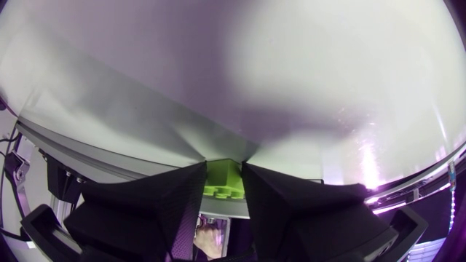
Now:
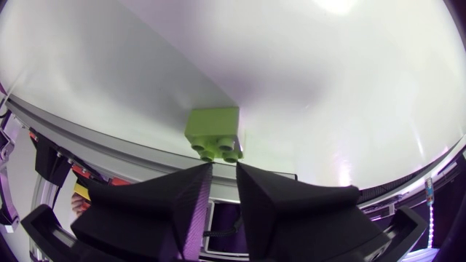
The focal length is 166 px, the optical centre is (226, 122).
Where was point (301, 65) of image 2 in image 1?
[330, 54]
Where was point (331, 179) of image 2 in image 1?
[358, 175]
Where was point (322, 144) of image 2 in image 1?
[353, 147]
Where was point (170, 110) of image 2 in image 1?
[162, 128]
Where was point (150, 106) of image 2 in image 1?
[139, 125]
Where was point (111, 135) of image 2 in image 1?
[116, 152]
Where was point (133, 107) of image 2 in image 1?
[123, 127]
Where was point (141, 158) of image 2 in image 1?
[148, 174]
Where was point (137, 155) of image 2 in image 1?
[144, 171]
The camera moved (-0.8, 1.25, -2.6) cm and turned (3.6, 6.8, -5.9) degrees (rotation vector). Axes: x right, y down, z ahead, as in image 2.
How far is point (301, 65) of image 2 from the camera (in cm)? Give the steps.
Same point in image 1: (330, 54)
Lens distortion: too large to triangulate
Depth ≈ 6.8 cm
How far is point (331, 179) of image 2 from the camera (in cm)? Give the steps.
Same point in image 1: (358, 175)
Lens distortion: too large to triangulate
Depth ≈ 19.4 cm
